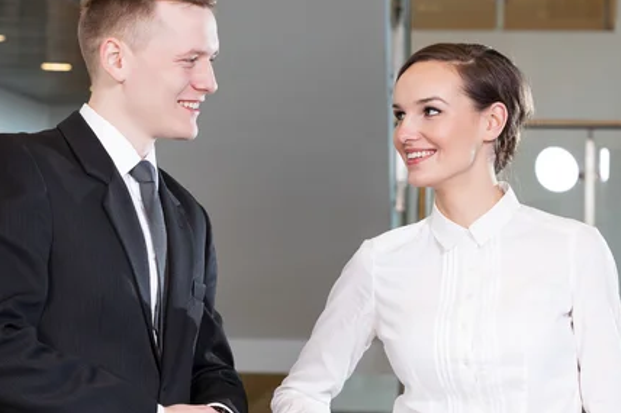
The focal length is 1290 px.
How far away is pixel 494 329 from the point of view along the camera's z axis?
1953mm

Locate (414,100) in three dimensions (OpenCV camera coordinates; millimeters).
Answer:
(164, -167, 2040)

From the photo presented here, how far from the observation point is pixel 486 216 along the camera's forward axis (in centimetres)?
203

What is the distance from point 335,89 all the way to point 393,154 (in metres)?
0.76

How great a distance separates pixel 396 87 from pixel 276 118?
5.18 metres

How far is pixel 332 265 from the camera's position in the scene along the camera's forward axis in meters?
8.26

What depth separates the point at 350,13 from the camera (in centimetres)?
661

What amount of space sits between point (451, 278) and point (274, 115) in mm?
5257

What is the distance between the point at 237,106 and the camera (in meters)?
7.13

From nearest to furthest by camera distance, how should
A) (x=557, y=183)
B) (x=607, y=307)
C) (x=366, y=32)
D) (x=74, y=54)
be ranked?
(x=607, y=307)
(x=366, y=32)
(x=557, y=183)
(x=74, y=54)

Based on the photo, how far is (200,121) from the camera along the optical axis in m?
7.12

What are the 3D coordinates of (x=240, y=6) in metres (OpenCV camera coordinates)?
(-0.36, -1.02, 6.58)

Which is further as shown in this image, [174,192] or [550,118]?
[550,118]

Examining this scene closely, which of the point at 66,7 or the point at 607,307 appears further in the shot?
the point at 66,7

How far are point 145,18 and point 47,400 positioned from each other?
0.60 m

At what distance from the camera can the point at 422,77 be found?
2043 mm

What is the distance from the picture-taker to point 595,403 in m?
1.90

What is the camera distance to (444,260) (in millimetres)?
2025

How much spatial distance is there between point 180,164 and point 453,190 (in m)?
5.52

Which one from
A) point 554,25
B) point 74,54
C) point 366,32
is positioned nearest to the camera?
point 366,32

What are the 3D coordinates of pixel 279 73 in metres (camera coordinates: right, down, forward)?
(-0.17, -0.72, 6.94)

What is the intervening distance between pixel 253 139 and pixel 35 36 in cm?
351

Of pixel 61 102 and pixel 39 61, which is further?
pixel 61 102
